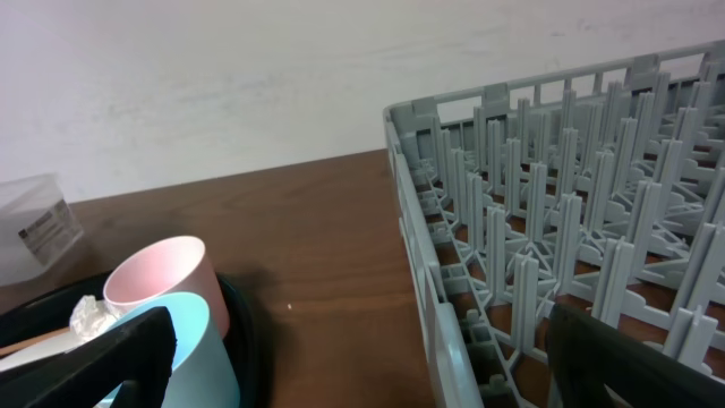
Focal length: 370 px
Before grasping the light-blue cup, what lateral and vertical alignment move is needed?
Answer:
9 cm left, 11 cm down
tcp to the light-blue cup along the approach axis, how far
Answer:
7 cm
